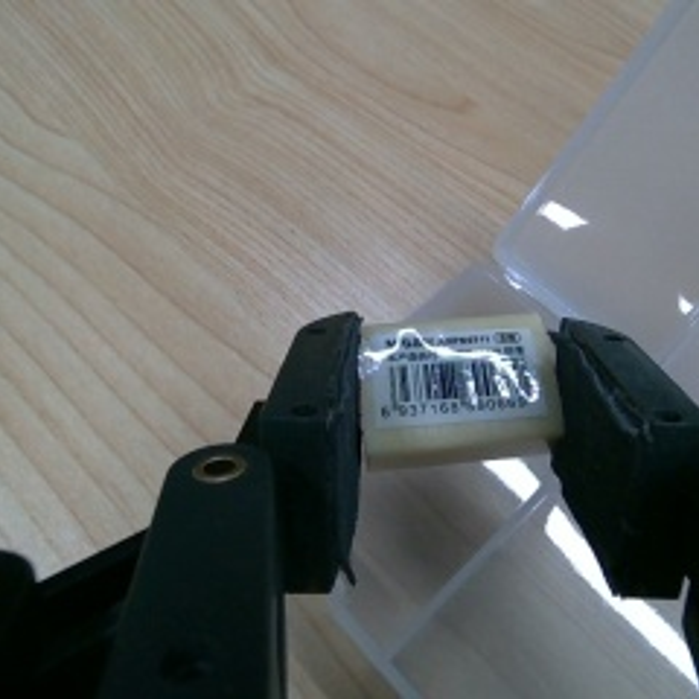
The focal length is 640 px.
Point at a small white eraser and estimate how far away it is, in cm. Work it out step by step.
Pixel: (461, 397)
Edges: (455, 318), (465, 460)
Apparent size = √((465 − 455)² + (460 − 318)²) = 142 px
True size ≈ 2.3 cm
Distance from the camera = focal length × true size / apparent size = 640 × 2.3 / 142 = 10.4 cm
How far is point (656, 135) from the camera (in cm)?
12.8
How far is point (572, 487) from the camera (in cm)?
9.2
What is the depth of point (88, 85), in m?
0.186
